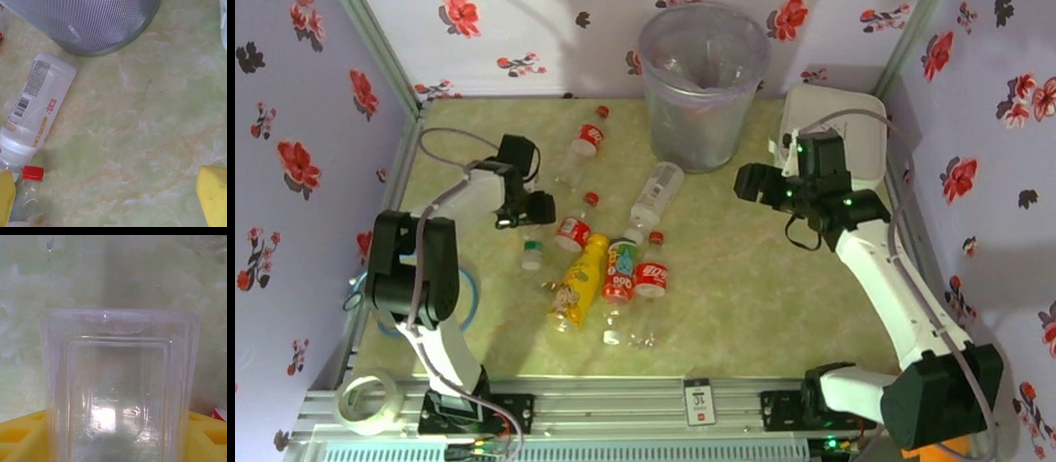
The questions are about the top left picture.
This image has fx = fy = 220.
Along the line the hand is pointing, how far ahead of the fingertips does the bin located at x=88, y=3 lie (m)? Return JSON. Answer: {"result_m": 0.182}
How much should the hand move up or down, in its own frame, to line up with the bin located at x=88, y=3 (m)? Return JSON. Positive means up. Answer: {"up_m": 0.062}
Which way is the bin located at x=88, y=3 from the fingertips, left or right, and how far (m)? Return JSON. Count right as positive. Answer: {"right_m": -0.015}
